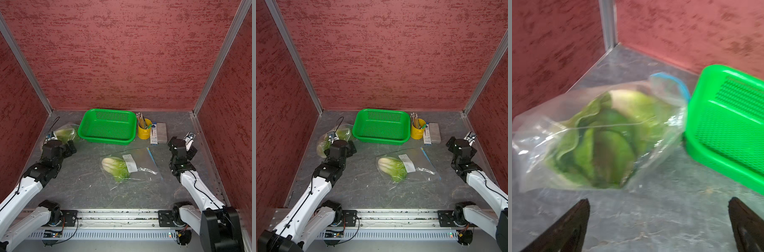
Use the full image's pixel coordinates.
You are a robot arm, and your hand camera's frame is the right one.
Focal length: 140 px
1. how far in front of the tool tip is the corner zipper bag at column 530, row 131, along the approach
approx. 4.1 centimetres
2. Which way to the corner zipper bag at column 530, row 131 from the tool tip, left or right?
left
